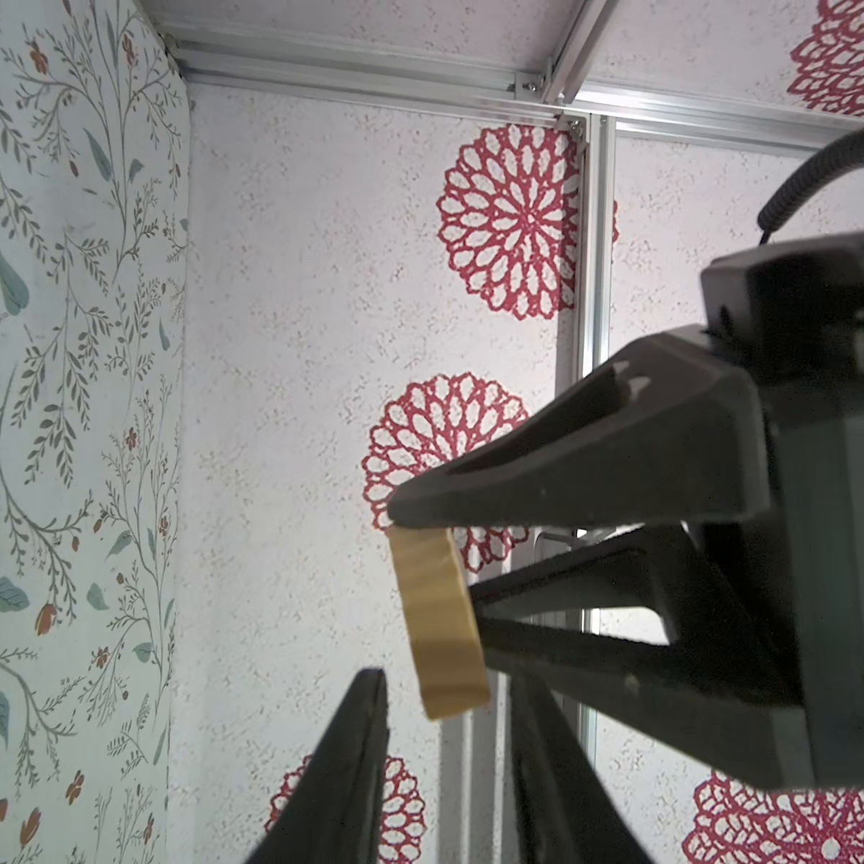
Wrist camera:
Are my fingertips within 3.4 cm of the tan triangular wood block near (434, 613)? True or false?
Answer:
True
